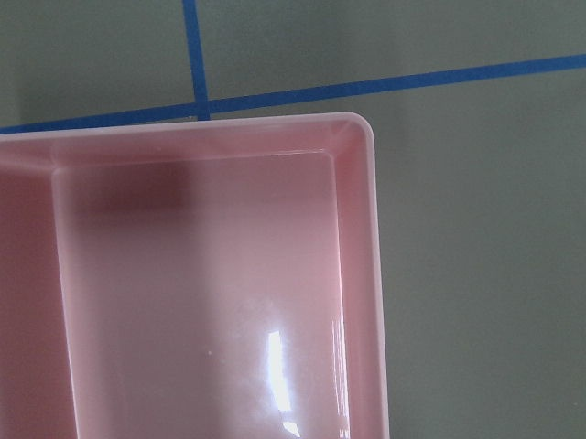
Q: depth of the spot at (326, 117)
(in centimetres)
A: About 22.7cm
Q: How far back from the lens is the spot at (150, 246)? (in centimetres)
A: About 33.1cm
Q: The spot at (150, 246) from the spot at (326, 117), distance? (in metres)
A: About 0.183m
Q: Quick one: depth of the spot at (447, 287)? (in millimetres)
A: About 338mm
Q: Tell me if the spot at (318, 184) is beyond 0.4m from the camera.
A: No
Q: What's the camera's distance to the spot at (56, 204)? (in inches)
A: About 12.9in
